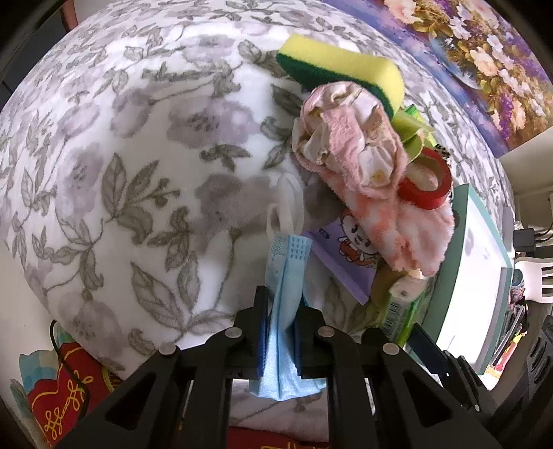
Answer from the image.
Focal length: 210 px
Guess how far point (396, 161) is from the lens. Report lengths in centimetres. 11.0 centimetres
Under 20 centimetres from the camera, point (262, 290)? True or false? True
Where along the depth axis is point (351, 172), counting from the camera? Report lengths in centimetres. 10.5 centimetres
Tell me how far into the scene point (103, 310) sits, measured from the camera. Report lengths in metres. 0.117 metres
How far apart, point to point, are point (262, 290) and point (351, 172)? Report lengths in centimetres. 7.9 centimetres
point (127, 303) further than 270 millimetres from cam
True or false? False
